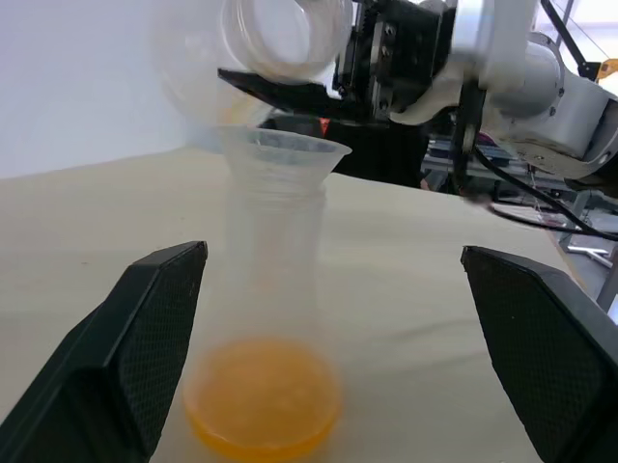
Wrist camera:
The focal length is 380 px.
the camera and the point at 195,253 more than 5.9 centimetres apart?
Yep

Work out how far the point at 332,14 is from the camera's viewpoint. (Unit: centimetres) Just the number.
18.1

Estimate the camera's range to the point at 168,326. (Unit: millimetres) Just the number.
74

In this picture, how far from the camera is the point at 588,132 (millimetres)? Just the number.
242

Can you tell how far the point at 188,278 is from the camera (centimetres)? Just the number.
8.9

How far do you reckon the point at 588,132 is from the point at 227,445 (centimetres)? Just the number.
28.4

